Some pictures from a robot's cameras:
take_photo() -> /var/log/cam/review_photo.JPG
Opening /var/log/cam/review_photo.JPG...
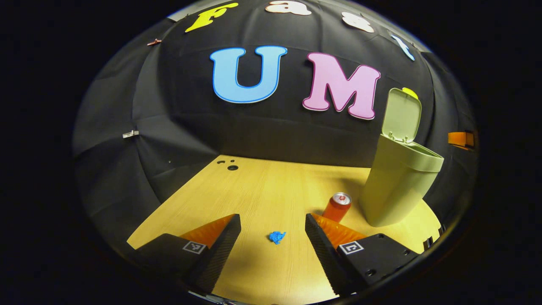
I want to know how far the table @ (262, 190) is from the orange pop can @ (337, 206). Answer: The Euclidean distance from the table @ (262, 190) to the orange pop can @ (337, 206) measures 0.272 m.
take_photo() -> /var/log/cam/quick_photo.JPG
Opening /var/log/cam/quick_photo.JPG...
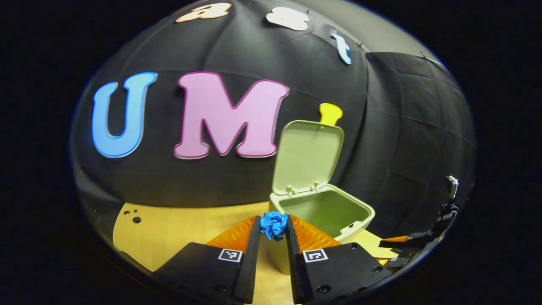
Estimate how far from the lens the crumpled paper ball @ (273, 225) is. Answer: Measured from the camera, the crumpled paper ball @ (273, 225) is 0.121 m away.
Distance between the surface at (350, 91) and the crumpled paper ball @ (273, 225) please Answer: The surface at (350, 91) and the crumpled paper ball @ (273, 225) are 0.804 m apart.
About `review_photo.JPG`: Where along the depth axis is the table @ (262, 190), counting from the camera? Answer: The table @ (262, 190) is at a depth of 0.472 m.
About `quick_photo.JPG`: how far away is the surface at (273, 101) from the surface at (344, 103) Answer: The surface at (344, 103) and the surface at (273, 101) are 0.424 m apart.
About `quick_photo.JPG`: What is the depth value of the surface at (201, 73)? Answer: The surface at (201, 73) sits 0.306 m from the camera.
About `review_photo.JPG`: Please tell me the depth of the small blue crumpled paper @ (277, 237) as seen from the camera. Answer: Measured from the camera, the small blue crumpled paper @ (277, 237) is 0.271 m away.
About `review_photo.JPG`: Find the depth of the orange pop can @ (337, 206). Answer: The orange pop can @ (337, 206) has a depth from the camera of 0.281 m.
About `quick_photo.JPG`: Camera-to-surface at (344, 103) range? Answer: The surface at (344, 103) has a depth from the camera of 0.594 m.
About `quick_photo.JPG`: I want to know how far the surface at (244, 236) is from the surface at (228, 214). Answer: The distance from the surface at (244, 236) to the surface at (228, 214) is 0.532 m.
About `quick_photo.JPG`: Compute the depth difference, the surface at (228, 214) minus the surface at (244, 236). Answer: The depth offset of the surface at (228, 214) relative to the surface at (244, 236) is 0.448 m.
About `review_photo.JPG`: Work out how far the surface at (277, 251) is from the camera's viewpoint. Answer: Looking through the camera, the surface at (277, 251) is about 0.244 m away.
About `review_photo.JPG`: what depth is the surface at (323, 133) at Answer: Measured from the camera, the surface at (323, 133) is 0.566 m away.
